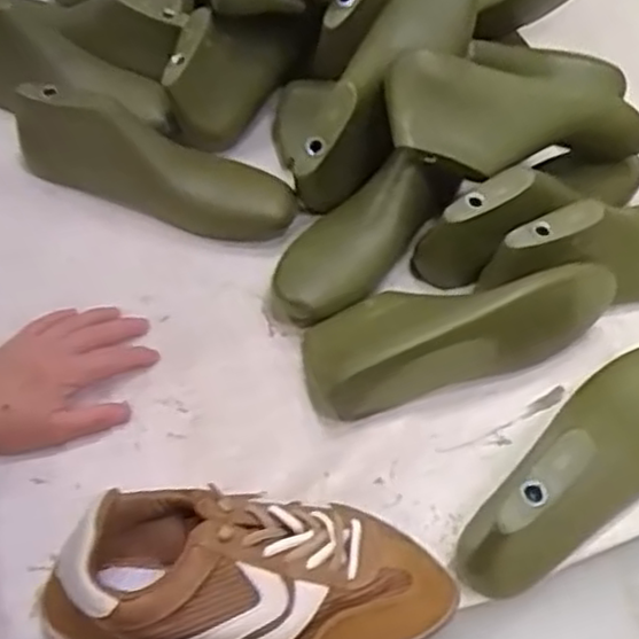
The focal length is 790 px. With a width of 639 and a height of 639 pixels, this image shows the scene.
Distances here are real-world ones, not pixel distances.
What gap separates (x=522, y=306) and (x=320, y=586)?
0.250 metres

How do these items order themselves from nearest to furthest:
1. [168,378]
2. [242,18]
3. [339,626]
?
[339,626], [168,378], [242,18]

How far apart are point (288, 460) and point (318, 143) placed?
0.843 ft

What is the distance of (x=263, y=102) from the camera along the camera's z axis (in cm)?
78.5

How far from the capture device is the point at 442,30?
2.300 feet

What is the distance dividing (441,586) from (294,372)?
0.657 feet

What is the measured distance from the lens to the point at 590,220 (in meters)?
0.605

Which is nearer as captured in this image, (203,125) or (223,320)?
(223,320)

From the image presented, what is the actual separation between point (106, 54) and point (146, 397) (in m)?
0.344

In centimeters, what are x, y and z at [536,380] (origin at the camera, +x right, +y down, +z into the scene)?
(17.3, 4.9, 62.9)

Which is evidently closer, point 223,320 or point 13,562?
point 13,562

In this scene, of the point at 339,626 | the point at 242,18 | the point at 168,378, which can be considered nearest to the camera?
the point at 339,626

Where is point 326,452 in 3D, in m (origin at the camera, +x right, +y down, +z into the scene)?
(0.005, 0.096, 0.572)

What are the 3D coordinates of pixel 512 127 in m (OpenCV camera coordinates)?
(0.159, -0.158, 0.647)

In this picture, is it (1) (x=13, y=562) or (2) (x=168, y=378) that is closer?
(1) (x=13, y=562)

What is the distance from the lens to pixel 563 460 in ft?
1.608

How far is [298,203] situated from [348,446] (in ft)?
0.790

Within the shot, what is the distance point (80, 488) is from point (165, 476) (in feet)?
0.186

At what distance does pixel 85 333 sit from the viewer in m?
0.590

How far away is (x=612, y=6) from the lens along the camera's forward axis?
3.069ft

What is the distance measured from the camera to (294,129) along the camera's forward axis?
72.4 centimetres

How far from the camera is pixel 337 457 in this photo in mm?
570

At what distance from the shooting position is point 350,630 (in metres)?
0.474
